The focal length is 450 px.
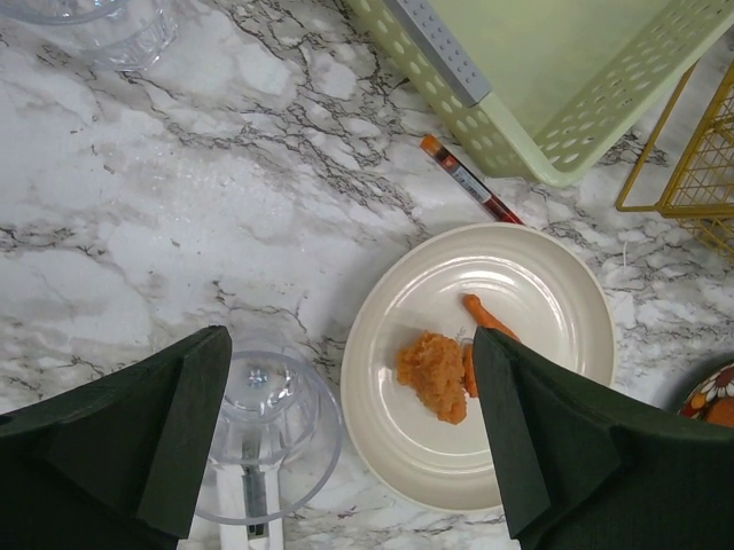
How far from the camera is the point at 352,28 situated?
0.905ft

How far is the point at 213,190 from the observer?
27.0 centimetres

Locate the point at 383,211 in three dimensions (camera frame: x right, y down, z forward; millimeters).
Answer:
(8, -45, 295)

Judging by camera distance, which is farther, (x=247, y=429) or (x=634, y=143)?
(x=634, y=143)

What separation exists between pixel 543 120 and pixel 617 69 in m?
0.06

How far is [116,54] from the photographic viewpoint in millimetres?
243

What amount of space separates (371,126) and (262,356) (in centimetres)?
16.3

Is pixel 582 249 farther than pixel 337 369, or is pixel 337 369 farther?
pixel 582 249

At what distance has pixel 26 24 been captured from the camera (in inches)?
9.24

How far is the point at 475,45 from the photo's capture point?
0.29 m

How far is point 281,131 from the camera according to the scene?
0.28 metres

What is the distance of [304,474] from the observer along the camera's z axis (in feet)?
1.00

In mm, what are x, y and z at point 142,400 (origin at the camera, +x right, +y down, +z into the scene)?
(-47, 25, 92)

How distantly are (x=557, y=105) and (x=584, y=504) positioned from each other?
0.30 meters

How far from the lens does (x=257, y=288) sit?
283 millimetres

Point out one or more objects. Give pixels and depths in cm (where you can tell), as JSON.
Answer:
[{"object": "glass", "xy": [258, 430]}, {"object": "red pen", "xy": [470, 182], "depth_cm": 29.7}, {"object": "cream plate", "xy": [516, 288], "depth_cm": 32.4}]

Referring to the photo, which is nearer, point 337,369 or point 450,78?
point 450,78

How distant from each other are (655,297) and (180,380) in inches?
14.42
